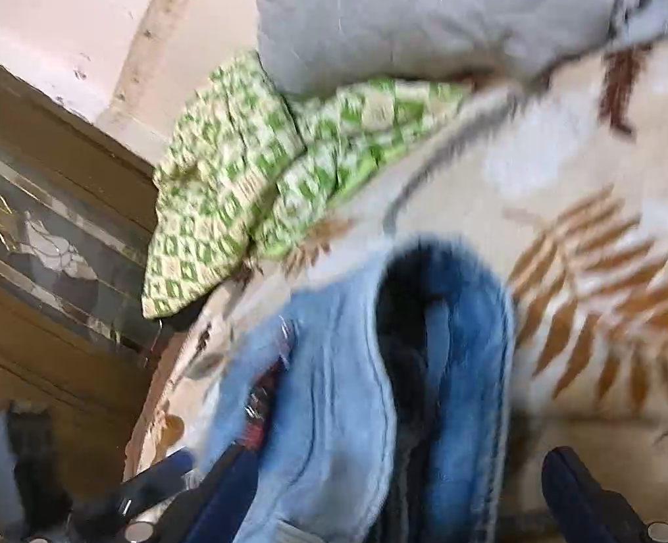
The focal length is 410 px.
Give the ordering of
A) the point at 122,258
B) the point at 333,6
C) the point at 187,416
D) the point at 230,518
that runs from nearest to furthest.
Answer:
the point at 230,518 < the point at 333,6 < the point at 187,416 < the point at 122,258

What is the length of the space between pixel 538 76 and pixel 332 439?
1.168 ft

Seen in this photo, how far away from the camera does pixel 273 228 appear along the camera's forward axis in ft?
1.90

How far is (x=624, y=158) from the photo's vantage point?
205 mm

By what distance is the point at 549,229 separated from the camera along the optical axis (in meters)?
0.23

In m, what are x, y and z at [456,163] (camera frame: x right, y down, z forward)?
(0.109, -0.102, 0.353)

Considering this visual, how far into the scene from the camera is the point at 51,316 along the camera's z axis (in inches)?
37.88

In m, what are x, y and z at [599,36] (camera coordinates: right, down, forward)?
(0.214, -0.218, 0.253)

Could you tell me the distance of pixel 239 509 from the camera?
9.2 centimetres

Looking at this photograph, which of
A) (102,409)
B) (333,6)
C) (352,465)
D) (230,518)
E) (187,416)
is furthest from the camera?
(102,409)

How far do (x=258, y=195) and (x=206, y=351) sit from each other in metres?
0.24

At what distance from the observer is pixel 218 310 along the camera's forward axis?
645 millimetres

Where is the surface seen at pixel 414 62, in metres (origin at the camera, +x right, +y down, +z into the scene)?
(0.078, -0.233, 0.397)

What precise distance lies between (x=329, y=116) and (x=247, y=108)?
14.7 centimetres

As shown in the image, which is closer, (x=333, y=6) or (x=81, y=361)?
(x=333, y=6)

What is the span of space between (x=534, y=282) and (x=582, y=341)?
0.177 feet

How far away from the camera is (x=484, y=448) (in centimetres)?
13.3

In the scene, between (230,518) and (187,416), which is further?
(187,416)

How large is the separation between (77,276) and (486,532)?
4.091 feet

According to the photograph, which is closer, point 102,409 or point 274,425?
point 274,425

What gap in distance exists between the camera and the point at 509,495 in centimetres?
15.0

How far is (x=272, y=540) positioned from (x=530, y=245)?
0.722ft

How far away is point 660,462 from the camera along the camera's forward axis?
0.346 ft
